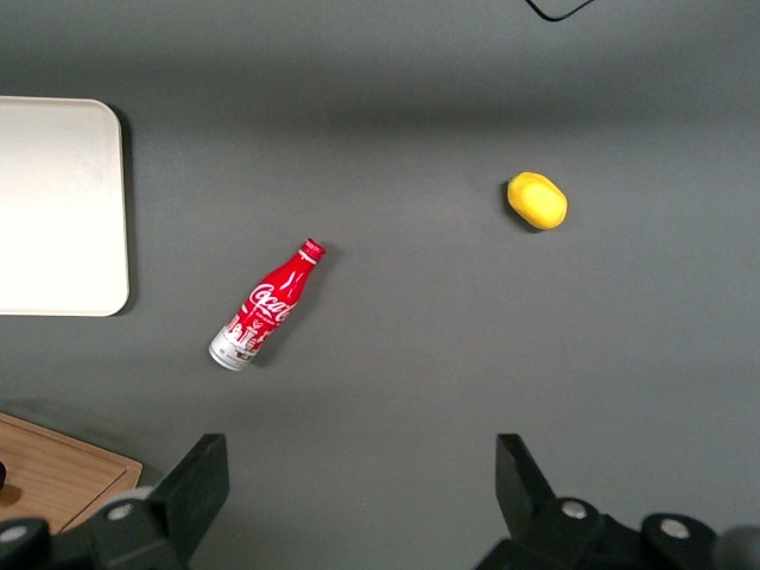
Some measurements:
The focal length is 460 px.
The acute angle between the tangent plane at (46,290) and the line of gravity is 90 deg.
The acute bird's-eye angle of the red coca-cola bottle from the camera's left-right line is 49 deg.
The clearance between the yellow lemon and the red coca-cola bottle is 23.4 cm.
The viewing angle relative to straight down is 7 deg.
